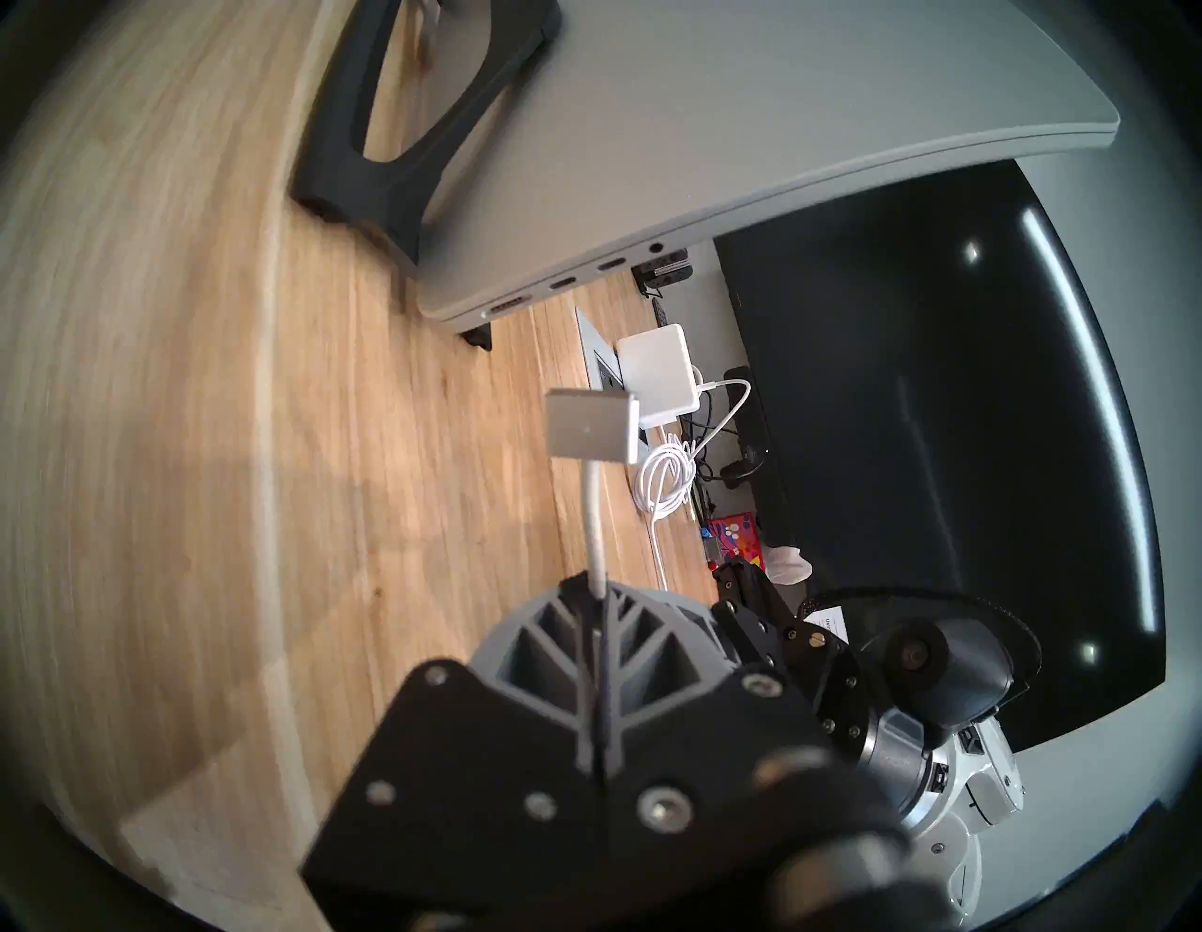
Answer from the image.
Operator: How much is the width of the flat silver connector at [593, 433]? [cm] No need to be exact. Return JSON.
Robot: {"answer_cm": 2}
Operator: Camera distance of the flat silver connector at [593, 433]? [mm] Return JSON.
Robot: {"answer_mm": 101}
